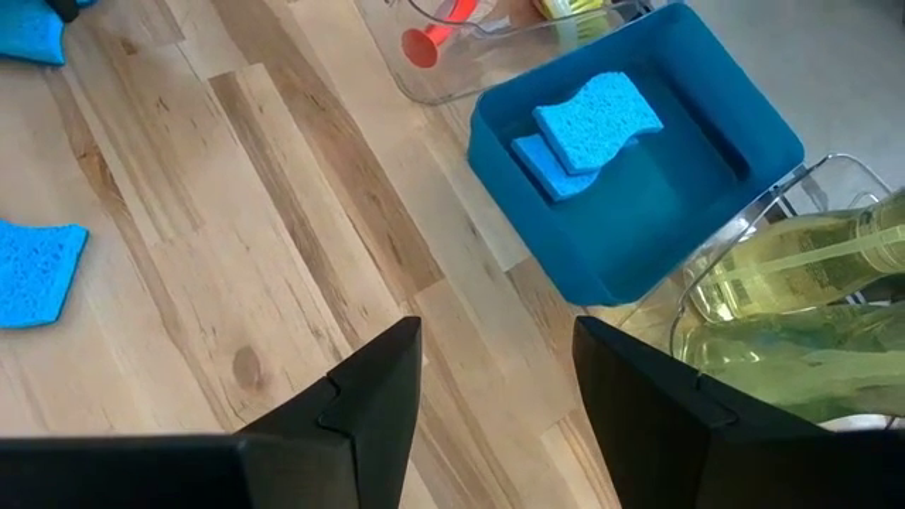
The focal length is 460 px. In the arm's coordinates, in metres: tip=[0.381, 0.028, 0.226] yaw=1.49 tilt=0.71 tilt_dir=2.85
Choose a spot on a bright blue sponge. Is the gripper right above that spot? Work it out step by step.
Bright blue sponge: pixel (38, 249)
Going straight down, the gripper lands at: (417, 383)
Gap right in the image ≈ -0.244 m
Gap up in the image ≈ 0.076 m
Image right, in the arm's axes = (cos(yaw), sin(yaw)) = (cos(1.49), sin(1.49)) = (0.081, 0.997)
Image up, in the arm's axes = (-sin(yaw), cos(yaw)) = (-0.997, 0.081)
Move = gap right × image right + gap up × image up = -0.244 × (0.081, 0.997) + 0.076 × (-0.997, 0.081) = (-0.096, -0.237) m
Goal = tip + move = (0.381, 0.028) + (-0.096, -0.237) = (0.285, -0.209) m
Length of the move = √((-0.096)² + (-0.237)²) = 0.256 m
Lined up (within 0.02 m)? 0.256 ≥ 0.02, so no
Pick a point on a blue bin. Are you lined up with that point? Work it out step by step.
Blue bin: pixel (611, 238)
Going straight down, the gripper lands at: (417, 383)
Gap right in the image ≈ 0.167 m
Gap up in the image ≈ 0.127 m
Image right, in the arm's axes = (cos(yaw), sin(yaw)) = (cos(1.49), sin(1.49)) = (0.081, 0.997)
Image up, in the arm's axes = (-sin(yaw), cos(yaw)) = (-0.997, 0.081)
Move = gap right × image right + gap up × image up = 0.167 × (0.081, 0.997) + 0.127 × (-0.997, 0.081) = (-0.113, 0.177) m
Goal = tip + move = (0.381, 0.028) + (-0.113, 0.177) = (0.268, 0.205) m
Length of the move = √((-0.113)² + 0.177²) = 0.210 m
Lined up (within 0.02 m)? 0.210 ≥ 0.02, so no
